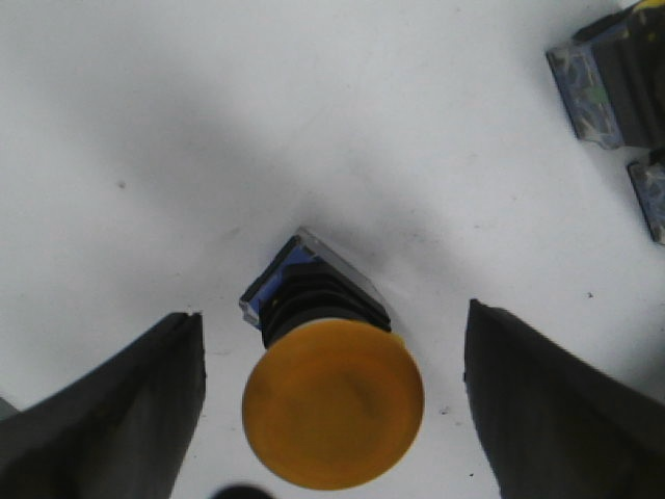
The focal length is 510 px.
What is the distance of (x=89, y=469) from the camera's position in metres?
0.069

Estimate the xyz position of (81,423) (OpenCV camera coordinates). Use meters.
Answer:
(-0.034, 0.027, 0.070)

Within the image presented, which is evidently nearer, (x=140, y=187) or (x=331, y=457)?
(x=331, y=457)

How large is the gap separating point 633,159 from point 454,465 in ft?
0.441

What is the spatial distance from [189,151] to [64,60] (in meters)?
0.043

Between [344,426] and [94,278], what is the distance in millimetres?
105

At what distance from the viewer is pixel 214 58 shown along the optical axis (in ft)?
0.514

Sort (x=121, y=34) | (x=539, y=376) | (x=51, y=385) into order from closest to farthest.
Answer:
1. (x=539, y=376)
2. (x=121, y=34)
3. (x=51, y=385)

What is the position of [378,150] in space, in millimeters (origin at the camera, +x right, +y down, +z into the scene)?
(15, -26, 170)

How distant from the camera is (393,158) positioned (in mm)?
172

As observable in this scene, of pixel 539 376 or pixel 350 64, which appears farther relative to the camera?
pixel 350 64

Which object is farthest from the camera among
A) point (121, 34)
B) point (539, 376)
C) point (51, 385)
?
point (51, 385)

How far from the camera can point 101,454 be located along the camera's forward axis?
7.2 centimetres

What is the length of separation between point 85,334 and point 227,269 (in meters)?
0.052

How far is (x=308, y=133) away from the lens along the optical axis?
0.166 m

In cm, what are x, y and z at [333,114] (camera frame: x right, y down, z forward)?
(0.0, -3.7, 16.5)

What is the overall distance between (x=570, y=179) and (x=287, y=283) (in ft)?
0.355

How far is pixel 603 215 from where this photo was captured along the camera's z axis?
18.7 centimetres

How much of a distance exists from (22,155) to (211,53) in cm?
6.5

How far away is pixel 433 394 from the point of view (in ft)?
0.647

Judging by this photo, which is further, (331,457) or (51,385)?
(51,385)

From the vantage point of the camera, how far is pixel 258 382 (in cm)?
10.5

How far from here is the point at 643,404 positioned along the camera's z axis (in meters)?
0.078
